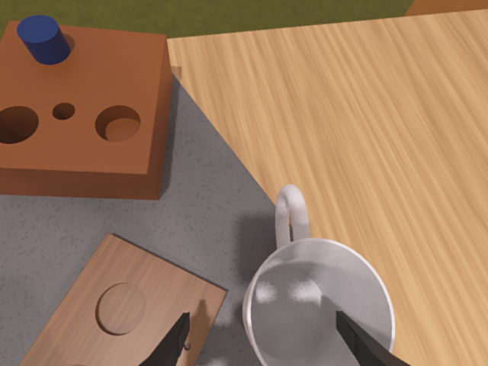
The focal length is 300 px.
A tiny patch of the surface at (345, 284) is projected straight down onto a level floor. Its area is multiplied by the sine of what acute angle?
Approximately 4 degrees
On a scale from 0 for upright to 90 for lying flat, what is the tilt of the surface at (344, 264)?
Approximately 4 degrees
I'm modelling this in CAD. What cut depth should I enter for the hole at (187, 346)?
Approximately 0.4 cm
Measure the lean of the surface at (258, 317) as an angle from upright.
Approximately 90 degrees
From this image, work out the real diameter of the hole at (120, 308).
Approximately 3.1 cm
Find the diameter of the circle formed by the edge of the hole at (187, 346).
Approximately 0.4 cm
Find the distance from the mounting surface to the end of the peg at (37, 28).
Approximately 1.9 cm
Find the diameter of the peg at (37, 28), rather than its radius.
Approximately 2.5 cm
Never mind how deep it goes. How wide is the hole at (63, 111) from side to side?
Approximately 1.4 cm
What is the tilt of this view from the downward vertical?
Approximately 24 degrees
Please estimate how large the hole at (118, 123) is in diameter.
Approximately 2.9 cm
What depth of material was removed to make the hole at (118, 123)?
Approximately 1.5 cm
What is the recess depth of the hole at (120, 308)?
Approximately 0.5 cm
